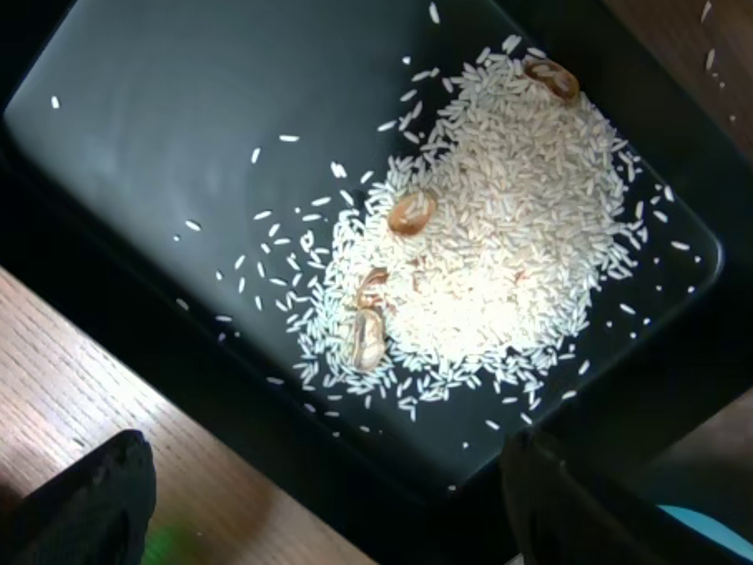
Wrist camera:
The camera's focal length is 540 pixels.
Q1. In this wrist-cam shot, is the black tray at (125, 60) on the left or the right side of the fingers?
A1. Left

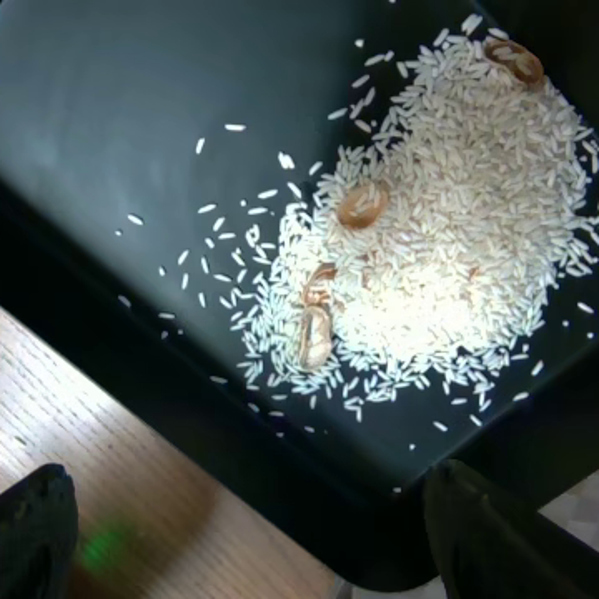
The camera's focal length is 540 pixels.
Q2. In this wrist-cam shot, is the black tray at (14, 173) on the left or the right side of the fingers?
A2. Left

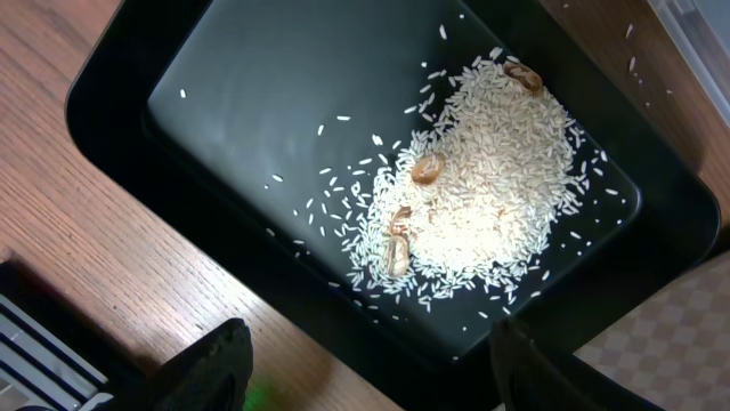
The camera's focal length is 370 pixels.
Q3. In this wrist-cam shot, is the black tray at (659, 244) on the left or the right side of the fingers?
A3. Right

